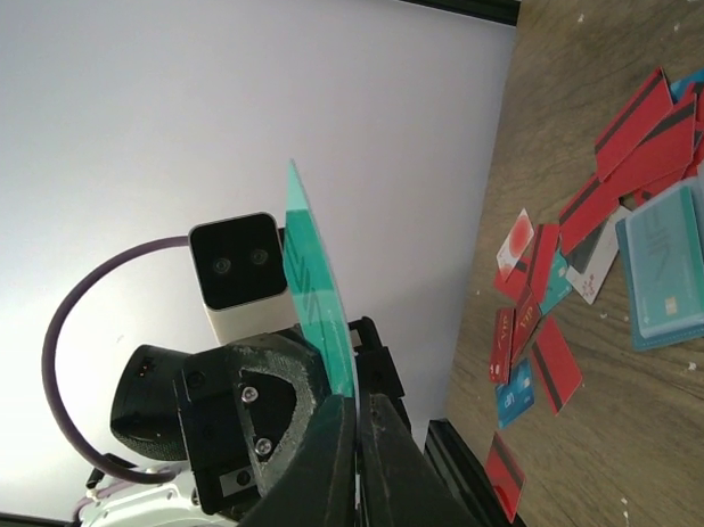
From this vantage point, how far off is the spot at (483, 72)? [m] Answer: about 0.769m
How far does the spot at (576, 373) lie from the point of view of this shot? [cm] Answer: about 38.9cm
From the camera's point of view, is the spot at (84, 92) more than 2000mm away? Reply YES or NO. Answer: NO
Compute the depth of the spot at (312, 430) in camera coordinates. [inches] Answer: about 3.0in
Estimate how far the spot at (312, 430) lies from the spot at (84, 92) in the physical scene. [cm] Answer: about 85.2cm
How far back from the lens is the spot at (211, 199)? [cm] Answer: about 75.2cm
